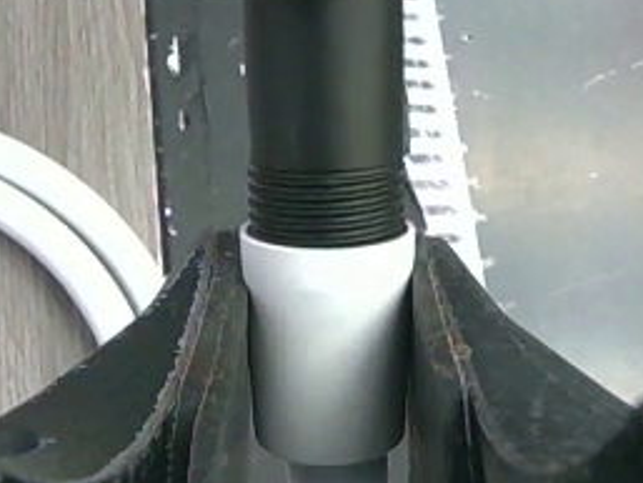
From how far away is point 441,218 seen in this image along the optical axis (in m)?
0.392

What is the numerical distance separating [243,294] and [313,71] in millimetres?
29

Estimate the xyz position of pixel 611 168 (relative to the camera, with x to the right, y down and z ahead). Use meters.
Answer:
(0.129, -0.032, 0.433)

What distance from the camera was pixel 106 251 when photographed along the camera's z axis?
0.326 m

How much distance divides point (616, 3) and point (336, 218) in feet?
1.284

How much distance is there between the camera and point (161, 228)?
35.0 centimetres

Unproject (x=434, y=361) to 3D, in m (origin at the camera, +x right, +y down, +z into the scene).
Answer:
(0.011, 0.011, 0.096)

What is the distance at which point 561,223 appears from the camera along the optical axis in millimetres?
414

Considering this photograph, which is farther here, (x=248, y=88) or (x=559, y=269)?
(x=559, y=269)

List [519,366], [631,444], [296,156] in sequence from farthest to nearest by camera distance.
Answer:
[296,156]
[519,366]
[631,444]

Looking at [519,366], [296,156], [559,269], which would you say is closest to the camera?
[519,366]

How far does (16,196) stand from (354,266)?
22.9cm

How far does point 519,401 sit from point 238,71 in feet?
1.006

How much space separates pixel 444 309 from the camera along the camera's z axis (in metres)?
0.109

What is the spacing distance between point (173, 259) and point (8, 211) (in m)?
0.059

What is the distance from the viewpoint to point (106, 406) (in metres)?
0.084

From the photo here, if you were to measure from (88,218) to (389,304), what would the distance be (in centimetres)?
22.4

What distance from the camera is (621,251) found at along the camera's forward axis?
42.2cm

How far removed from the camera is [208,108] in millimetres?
367

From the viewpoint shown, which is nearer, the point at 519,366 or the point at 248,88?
the point at 519,366

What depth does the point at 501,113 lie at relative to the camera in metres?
0.419

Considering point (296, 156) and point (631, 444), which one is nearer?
point (631, 444)

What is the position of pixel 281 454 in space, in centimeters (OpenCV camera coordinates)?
(-0.5, 2.7, 12.8)
